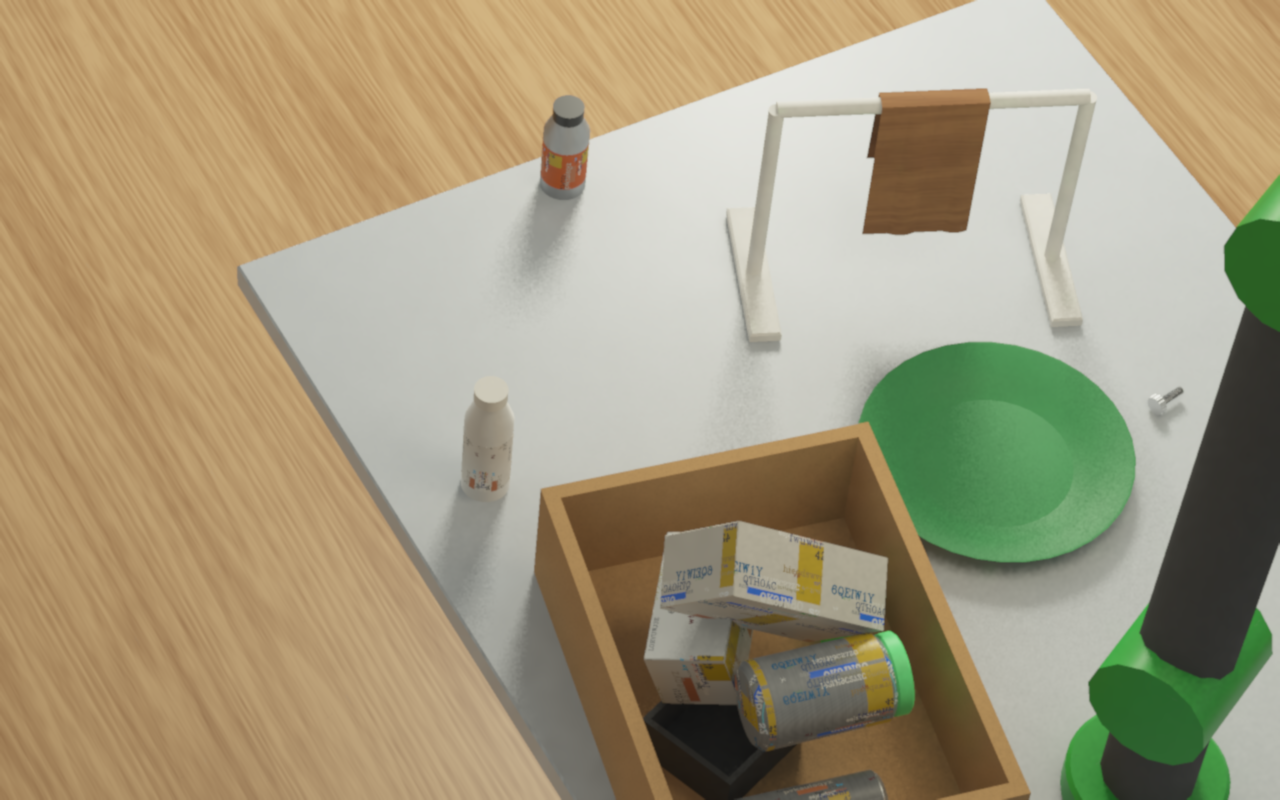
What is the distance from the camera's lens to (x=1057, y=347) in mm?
3602

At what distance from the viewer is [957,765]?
3270 mm

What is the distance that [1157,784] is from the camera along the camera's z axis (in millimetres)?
3207

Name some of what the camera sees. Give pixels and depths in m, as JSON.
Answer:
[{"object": "bottle", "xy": [565, 149], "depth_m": 3.619}]

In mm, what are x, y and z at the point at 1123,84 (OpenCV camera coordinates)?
(602, -393, 4788)

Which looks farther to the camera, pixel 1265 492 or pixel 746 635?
pixel 746 635

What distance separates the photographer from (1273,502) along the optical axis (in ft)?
9.54

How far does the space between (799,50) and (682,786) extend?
171.4 cm

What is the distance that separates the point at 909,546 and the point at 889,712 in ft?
0.55

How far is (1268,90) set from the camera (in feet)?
15.75

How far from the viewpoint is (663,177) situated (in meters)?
3.70

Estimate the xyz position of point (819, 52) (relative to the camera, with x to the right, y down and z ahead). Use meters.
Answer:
(0.223, -0.433, 4.786)

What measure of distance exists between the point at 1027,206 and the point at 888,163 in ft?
0.79

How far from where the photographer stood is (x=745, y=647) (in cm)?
325.3

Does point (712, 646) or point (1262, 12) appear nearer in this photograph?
point (712, 646)

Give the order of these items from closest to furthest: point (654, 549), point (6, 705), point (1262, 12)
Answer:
1. point (654, 549)
2. point (6, 705)
3. point (1262, 12)

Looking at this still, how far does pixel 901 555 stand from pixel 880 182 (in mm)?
398

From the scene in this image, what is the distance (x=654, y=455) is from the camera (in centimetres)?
348.6
